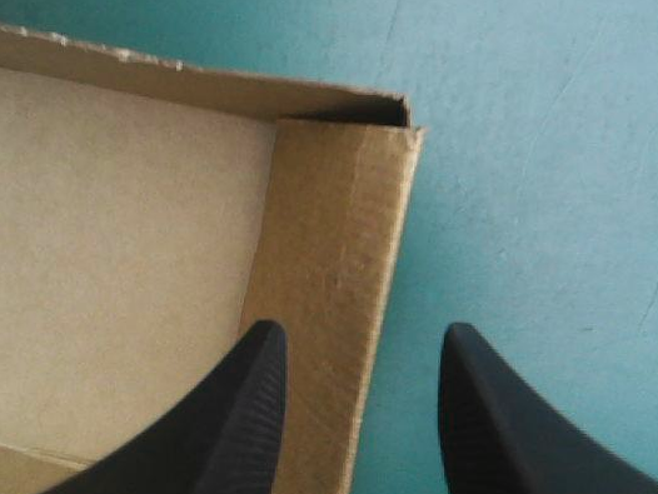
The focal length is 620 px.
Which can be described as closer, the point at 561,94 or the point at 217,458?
the point at 217,458

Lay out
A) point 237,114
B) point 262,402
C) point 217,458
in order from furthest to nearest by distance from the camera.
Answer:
point 237,114 → point 262,402 → point 217,458

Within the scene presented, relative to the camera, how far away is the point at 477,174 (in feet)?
0.890

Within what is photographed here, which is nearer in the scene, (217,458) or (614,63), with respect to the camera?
(217,458)

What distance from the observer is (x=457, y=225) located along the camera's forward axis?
27.4cm

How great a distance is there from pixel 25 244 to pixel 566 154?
0.785 ft

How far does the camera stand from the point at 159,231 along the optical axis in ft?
0.901

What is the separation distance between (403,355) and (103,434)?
0.451 feet

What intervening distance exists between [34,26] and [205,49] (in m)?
0.080

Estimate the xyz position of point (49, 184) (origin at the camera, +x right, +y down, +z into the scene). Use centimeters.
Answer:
(-12.1, -2.7, 27.3)

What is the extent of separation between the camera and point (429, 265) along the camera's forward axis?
0.276 meters

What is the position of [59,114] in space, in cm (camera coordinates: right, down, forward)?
(-11.5, -5.7, 26.9)

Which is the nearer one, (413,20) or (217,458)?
(217,458)

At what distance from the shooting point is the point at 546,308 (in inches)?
10.72

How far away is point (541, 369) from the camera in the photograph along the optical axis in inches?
10.81

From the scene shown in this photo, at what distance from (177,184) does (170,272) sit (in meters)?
0.039

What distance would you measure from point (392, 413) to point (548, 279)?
0.301 feet

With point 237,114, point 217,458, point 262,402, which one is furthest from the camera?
point 237,114

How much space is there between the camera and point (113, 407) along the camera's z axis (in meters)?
0.286

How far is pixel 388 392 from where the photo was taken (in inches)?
11.12

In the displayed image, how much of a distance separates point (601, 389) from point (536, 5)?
0.171 meters

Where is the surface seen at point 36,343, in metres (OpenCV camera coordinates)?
(-0.128, 0.042, 0.283)

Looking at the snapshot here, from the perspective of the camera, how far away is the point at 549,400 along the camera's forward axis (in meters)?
0.275
